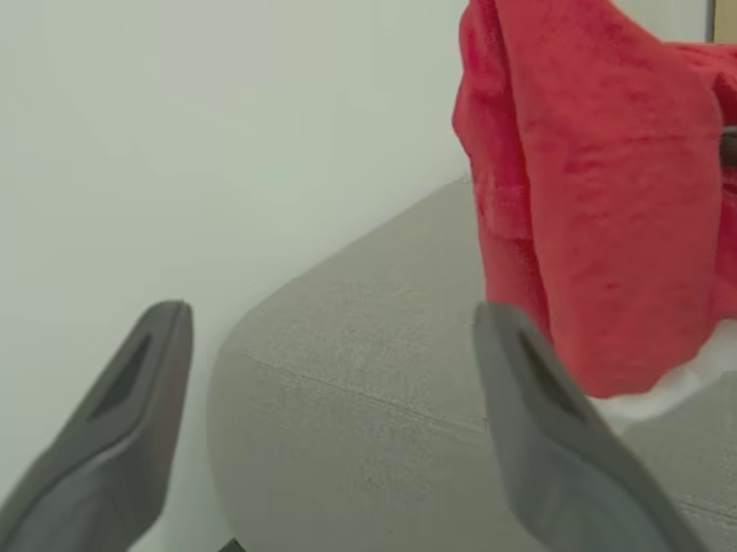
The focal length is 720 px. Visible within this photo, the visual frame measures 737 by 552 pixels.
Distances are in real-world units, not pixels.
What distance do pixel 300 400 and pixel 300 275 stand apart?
0.786 feet

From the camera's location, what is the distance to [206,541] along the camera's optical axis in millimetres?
764

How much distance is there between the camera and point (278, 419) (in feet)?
1.904

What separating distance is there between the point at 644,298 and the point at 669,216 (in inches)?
1.00

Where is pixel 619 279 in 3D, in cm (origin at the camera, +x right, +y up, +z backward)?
(7.3, -0.1, -21.3)

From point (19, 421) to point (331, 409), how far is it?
0.827 feet

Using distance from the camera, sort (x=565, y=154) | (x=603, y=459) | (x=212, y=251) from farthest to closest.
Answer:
(x=212, y=251)
(x=565, y=154)
(x=603, y=459)

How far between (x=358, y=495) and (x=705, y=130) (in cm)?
39.5

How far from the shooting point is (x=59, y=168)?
54.9 centimetres

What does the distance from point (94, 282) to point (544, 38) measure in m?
0.491

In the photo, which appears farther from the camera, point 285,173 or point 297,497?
point 285,173

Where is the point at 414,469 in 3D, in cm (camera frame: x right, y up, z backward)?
(3.1, -13.1, -49.8)

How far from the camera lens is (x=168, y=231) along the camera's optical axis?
2.102 ft

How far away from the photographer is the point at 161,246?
0.639m

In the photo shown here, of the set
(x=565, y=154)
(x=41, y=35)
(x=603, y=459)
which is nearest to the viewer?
(x=603, y=459)

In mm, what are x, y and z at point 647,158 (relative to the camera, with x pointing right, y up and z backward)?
(80, 34, -207)

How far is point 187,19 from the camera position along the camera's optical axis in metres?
0.606

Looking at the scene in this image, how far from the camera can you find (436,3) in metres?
0.873

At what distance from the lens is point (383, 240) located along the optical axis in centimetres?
74.5

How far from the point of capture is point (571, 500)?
7.8 centimetres

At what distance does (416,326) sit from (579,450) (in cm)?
48.4

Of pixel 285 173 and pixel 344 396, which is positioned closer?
pixel 344 396

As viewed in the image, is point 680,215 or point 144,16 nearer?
point 680,215
